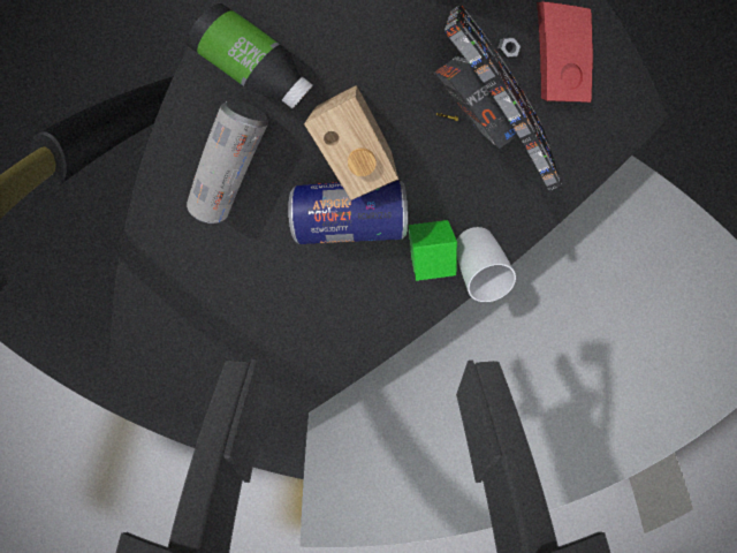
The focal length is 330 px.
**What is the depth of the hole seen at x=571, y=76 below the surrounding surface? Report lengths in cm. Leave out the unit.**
0.5

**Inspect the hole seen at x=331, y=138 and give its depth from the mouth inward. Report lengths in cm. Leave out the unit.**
1.3

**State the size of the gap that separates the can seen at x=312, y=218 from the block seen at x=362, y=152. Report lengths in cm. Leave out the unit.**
0.5

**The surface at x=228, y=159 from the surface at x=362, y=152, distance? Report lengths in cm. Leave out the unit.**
13.7

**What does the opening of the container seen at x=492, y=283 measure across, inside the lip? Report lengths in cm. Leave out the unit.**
5.7

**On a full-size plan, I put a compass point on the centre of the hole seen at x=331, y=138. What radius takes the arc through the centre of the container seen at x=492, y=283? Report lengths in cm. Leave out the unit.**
24.2

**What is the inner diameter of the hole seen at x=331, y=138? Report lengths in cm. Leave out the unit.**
1.3

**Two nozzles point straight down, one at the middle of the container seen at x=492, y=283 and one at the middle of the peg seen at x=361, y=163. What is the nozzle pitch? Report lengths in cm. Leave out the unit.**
21.0

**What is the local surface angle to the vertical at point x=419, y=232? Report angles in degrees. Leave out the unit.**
0

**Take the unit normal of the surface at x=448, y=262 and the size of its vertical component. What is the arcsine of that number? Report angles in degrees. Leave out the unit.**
90

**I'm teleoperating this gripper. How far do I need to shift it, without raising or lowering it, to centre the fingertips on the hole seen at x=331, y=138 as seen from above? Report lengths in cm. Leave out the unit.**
2.9

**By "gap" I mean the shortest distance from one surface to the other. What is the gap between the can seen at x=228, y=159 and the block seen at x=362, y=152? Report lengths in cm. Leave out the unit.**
4.8

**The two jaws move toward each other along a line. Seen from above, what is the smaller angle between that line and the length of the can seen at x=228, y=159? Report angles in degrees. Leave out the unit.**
58

